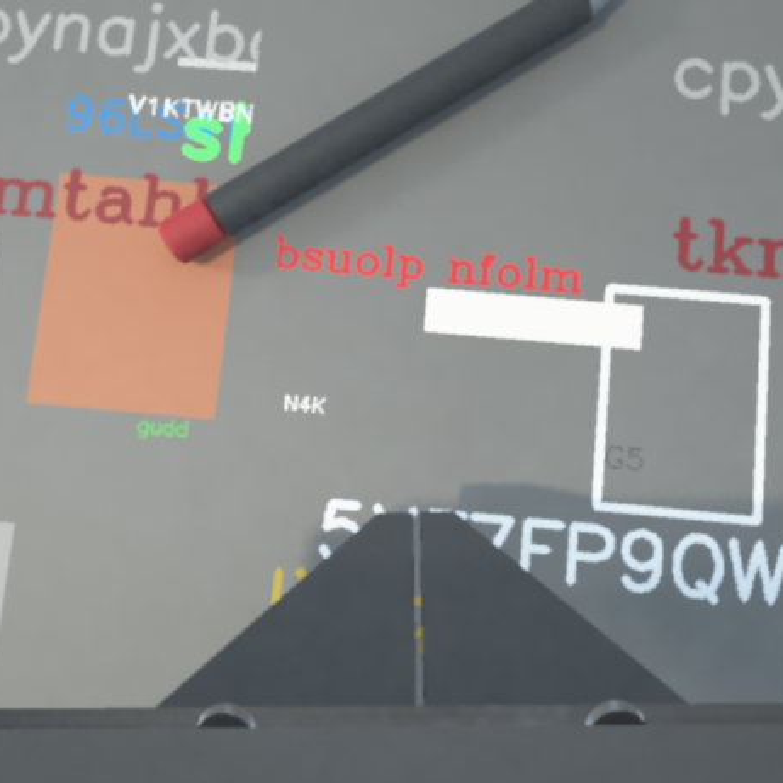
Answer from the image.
Query: What left-right shift would put the TCP in line with the pen (cm)?
Result: left by 0.9
Query: What left-right shift would put the TCP in line with the surface at (x=479, y=70) (cm)?
Result: right by 1.2
Query: What left-right shift would put the TCP in line with the surface at (x=564, y=287) (cm)?
Result: right by 2.9
Query: How far is it, along the gripper's heading, from the fingertips to the pen (cm)?
Result: 4.3
Query: Tell me how far into the scene the surface at (x=564, y=287) sits, measured from the camera. Give it in cm.
Result: 14.4
